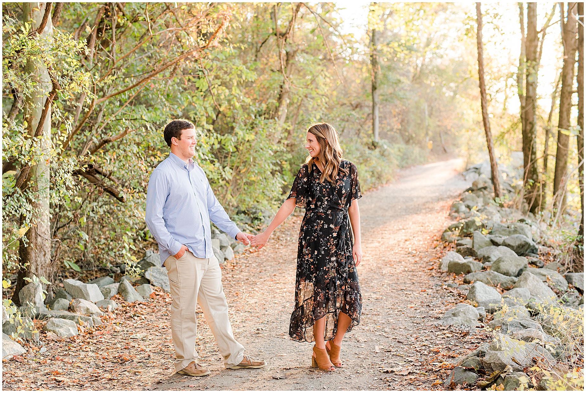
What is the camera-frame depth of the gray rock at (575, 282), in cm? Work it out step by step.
Edges: (582, 272), (582, 292)
Real size across the line of sight ≈ 28.6 cm
Apparent size = 292 − 272 = 20 px
Focal length ≈ 450 px
Depth = focal length × real size / apparent size = 450 × 28.6 / 20 = 643.5 cm
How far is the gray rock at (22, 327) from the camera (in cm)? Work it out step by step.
Edges: (2, 325), (39, 334)
Real size across the line of sight ≈ 37.0 cm
Apparent size = √((39 − 2)² + (334 − 325)²) = 38 px
Depth = focal length × real size / apparent size = 450 × 37.0 / 38 = 438.2 cm
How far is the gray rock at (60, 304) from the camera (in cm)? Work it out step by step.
Edges: (52, 304), (69, 304)
Real size across the line of sight ≈ 20.0 cm
Apparent size = 69 − 52 = 17 px
Depth = focal length × real size / apparent size = 450 × 20.0 / 17 = 529.4 cm
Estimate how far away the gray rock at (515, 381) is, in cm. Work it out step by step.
Edges: (497, 385), (528, 377)
Real size across the line of sight ≈ 21.1 cm
Apparent size = √((528 − 497)² + (385 − 377)²) = 32 px
Depth = focal length × real size / apparent size = 450 × 21.1 / 32 = 296.7 cm
